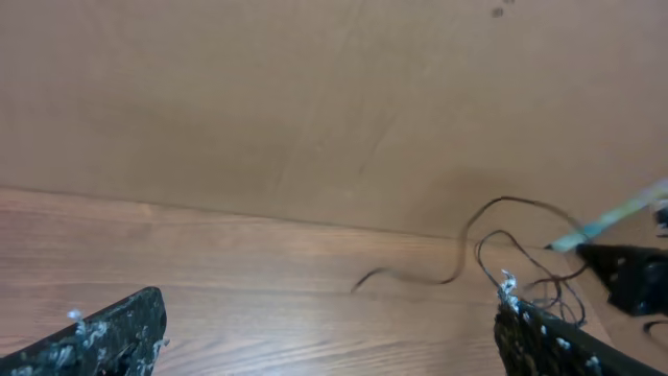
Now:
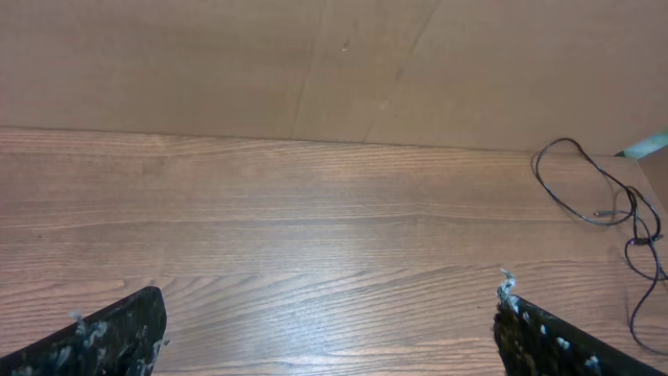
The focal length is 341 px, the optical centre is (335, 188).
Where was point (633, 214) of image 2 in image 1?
[558, 300]
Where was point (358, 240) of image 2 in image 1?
[320, 312]
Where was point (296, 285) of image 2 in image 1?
[260, 352]
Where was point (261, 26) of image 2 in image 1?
[255, 126]
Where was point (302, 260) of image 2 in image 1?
[267, 328]
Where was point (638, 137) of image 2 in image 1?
[559, 233]
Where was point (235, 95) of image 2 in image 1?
[223, 176]
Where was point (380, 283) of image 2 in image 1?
[338, 354]
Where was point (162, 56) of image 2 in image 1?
[169, 141]
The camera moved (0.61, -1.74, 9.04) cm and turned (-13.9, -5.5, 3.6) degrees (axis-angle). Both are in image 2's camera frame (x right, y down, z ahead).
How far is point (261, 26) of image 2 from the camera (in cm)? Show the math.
Match in image 1: (255, 126)
Lens distortion: small
Corrected for the turn = (255, 126) rotated by (13.9, 5.5, -3.6) degrees = (278, 41)
Parallax in x = 278 - 261 = 17 px
Pixels from centre = 278 - 335 = -57 px
Depth = (focal length * move right - pixels from centre * move ahead) / parallax = (341 * 0.61 - (-57) * 9.04) / 17 = (208.01 - (-515.28)) / 17 = 723.29 / 17 = 42.5 cm
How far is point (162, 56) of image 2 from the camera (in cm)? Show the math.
Match in image 1: (169, 141)
Lens distortion: small
Corrected for the turn = (169, 141) rotated by (13.9, 5.5, -3.6) degrees = (194, 66)
Parallax in x = 194 - 162 = 32 px
Pixels from centre = 194 - 335 = -141 px
Depth = (focal length * move right - pixels from centre * move ahead) / parallax = (341 * 0.61 - (-141) * 9.04) / 32 = (208.01 - (-1274.64)) / 32 = 1482.65 / 32 = 46.3 cm
